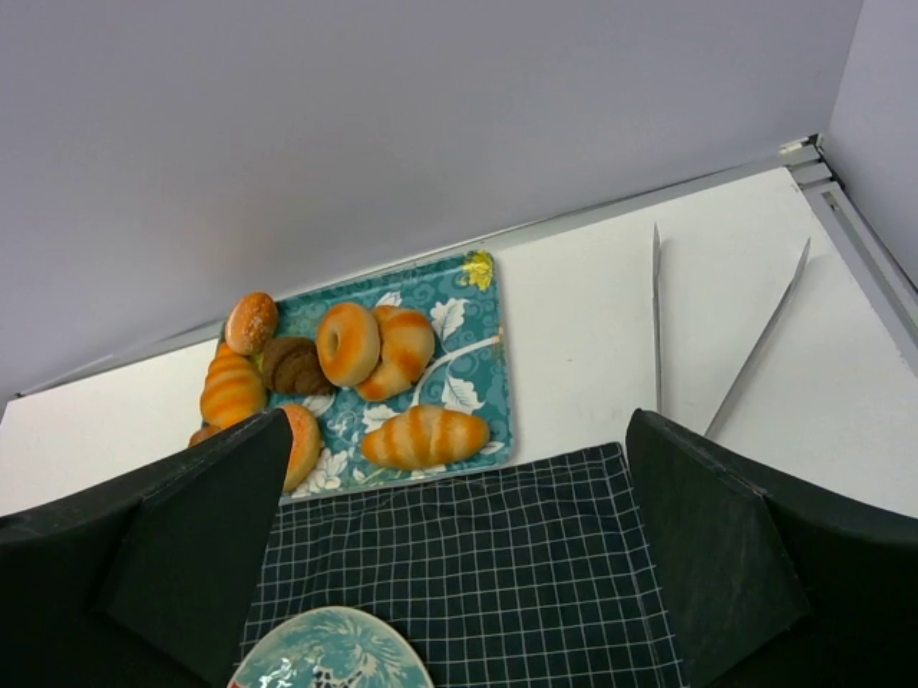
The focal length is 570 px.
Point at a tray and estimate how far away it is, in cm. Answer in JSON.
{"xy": [453, 290], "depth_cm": 66.5}
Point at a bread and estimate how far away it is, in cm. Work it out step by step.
Pixel: (428, 436)
Edge pixels: (363, 448), (486, 424)
Apparent size = sqrt((486 - 363)^2 + (448 - 424)^2) = 125 px
Real size ≈ 12.6 cm
Depth = focal length * real size / apparent size = 570 * 12.6 / 125 = 57.5 cm
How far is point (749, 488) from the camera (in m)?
0.088
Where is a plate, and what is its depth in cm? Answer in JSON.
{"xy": [330, 645], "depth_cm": 49.5}
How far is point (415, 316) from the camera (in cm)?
61.3
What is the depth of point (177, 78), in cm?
48.9
